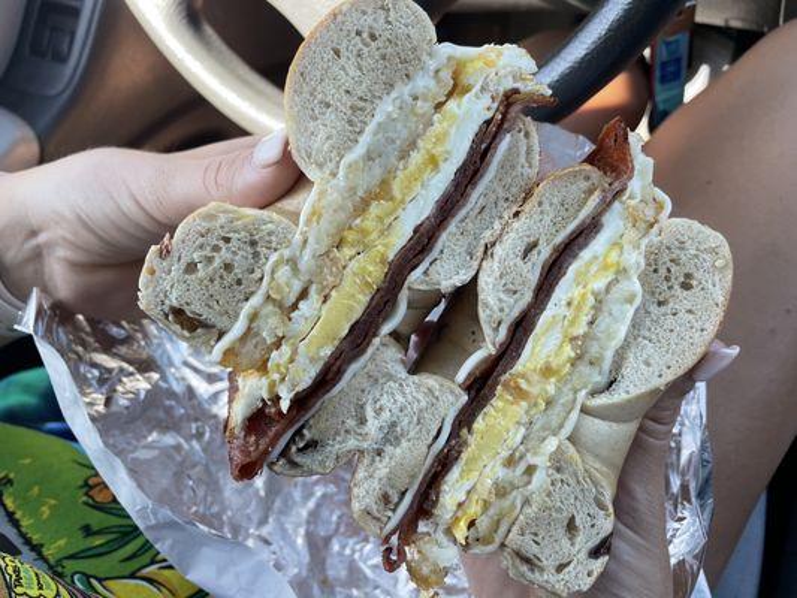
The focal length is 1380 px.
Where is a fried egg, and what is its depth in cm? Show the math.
Position in the image: (552, 370)
Edge pixels: (459, 543), (651, 163)
Span in pixels = √((651 − 459)² + (543 − 163)²) = 426 px
Actual span ≈ 10.0 cm
Depth = focal length × actual span / span in pixels = 1380 × 10.0 / 426 = 32.4 cm
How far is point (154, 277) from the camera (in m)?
0.31
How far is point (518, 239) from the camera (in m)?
0.32
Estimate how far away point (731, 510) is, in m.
0.43
